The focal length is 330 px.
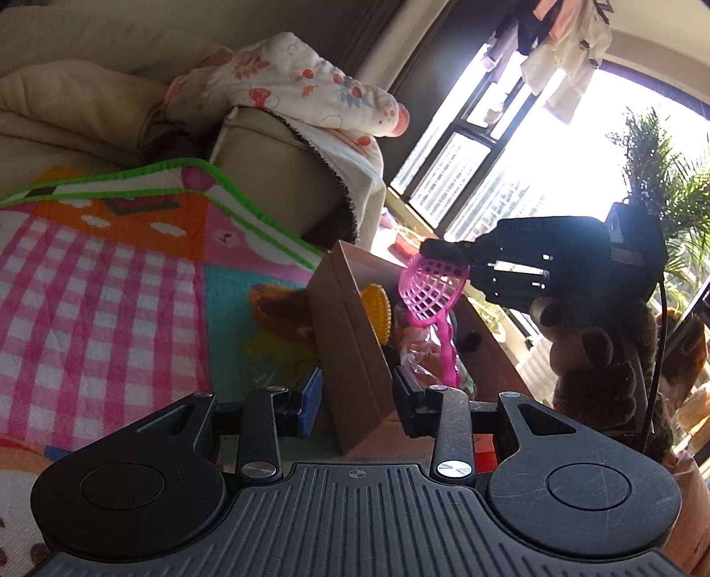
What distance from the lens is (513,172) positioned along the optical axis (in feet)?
7.78

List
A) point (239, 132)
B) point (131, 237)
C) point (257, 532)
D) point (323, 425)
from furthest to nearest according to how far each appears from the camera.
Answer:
point (239, 132) → point (131, 237) → point (323, 425) → point (257, 532)

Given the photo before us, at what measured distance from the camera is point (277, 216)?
440 mm

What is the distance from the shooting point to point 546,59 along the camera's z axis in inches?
52.05

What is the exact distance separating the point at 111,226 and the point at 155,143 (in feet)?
1.17

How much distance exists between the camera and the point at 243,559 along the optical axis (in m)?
0.04

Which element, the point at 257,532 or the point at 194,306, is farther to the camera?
the point at 194,306

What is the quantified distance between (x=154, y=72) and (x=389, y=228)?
232.4 centimetres

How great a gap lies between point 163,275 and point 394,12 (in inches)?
31.40

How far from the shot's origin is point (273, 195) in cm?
41.8

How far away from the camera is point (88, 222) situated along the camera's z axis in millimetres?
234

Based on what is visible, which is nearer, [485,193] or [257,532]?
[257,532]

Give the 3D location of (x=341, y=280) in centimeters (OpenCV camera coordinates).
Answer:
(-1.3, -1.2, 29.4)

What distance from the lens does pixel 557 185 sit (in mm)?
2056

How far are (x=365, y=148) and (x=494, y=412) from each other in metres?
0.51

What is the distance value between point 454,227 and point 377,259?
2.65m

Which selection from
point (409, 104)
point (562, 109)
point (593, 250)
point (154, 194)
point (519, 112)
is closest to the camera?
point (593, 250)

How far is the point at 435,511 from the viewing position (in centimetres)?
4.8

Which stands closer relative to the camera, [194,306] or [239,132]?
[194,306]

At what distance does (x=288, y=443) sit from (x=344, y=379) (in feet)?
0.22

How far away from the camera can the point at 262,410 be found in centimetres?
8.6

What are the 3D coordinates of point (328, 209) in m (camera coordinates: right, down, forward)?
(-0.039, -0.118, 0.457)

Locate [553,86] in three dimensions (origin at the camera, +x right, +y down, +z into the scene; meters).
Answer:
(1.278, -1.345, 1.559)
